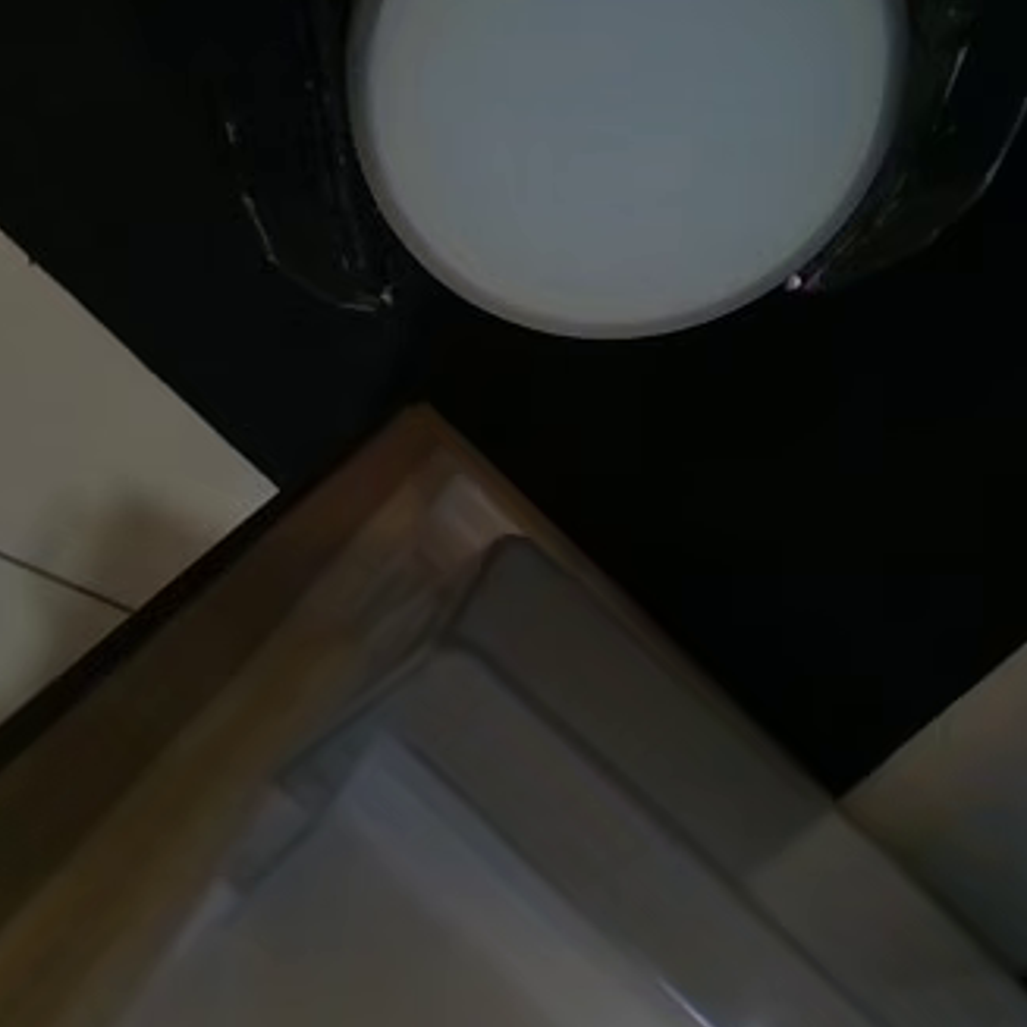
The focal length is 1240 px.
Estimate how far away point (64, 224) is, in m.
0.727
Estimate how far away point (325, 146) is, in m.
0.082
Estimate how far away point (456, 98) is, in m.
0.073
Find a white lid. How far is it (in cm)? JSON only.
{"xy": [629, 29], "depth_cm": 7.2}
